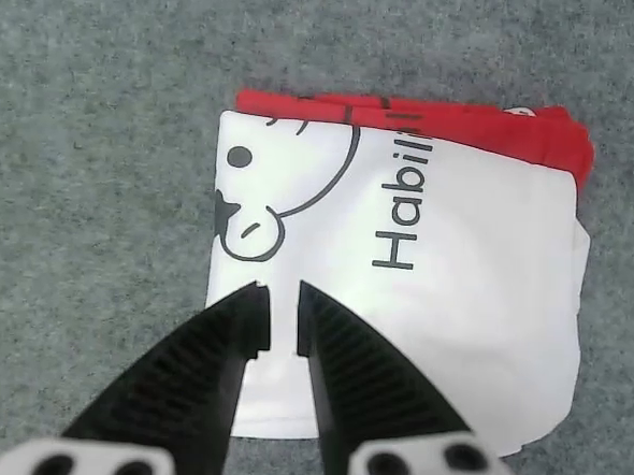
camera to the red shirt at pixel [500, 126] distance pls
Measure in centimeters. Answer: 23.6
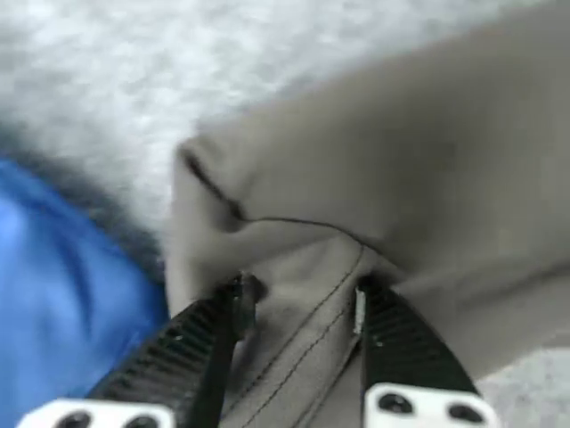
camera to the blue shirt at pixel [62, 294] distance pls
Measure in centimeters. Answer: 12.0
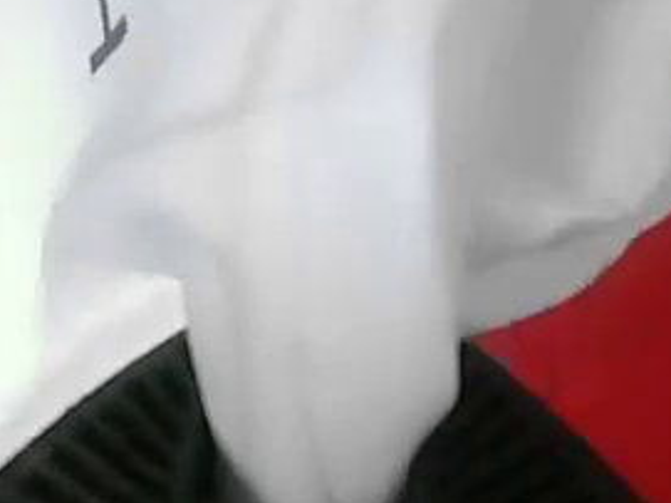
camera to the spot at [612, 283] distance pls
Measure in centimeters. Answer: 20.6
